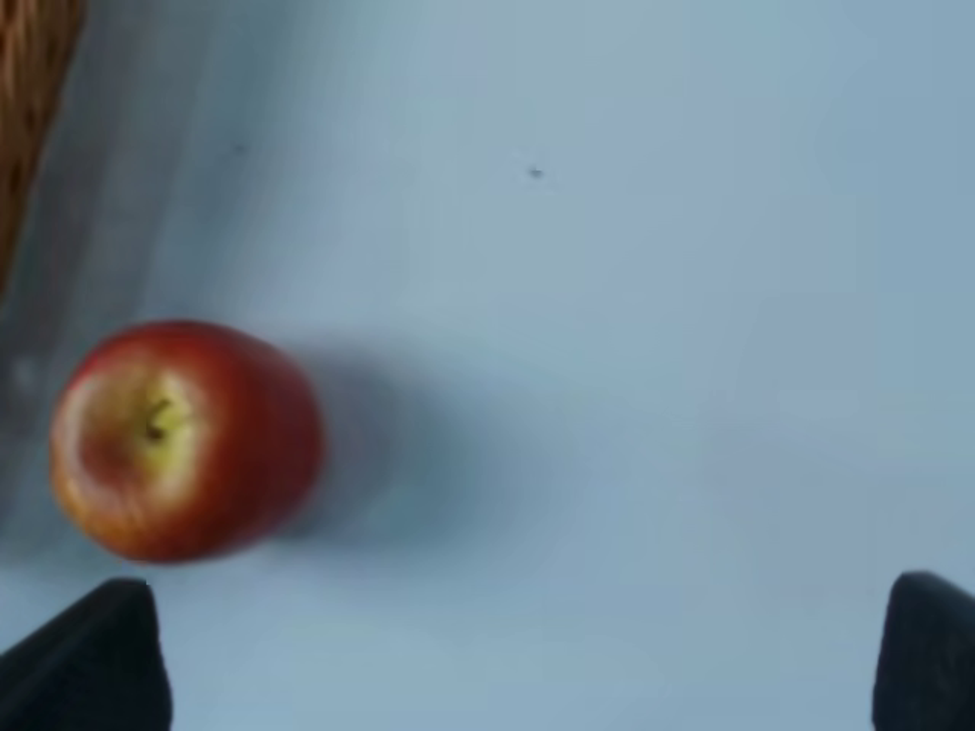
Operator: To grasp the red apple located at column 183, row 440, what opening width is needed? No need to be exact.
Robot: I'd say 8 cm.
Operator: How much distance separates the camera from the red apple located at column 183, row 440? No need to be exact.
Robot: I'd estimate 27 cm.
